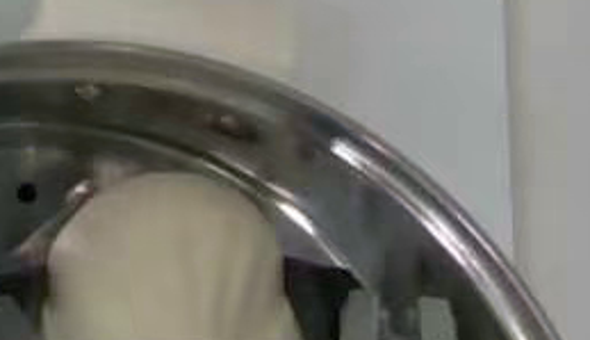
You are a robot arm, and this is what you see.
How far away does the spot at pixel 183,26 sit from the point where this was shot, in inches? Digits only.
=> 8.3
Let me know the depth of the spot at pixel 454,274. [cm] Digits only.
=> 23.9
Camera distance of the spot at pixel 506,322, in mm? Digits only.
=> 230
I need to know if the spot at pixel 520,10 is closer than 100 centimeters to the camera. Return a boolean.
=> true
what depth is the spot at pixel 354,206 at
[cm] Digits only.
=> 25.4
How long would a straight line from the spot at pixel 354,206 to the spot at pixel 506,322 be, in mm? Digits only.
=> 55
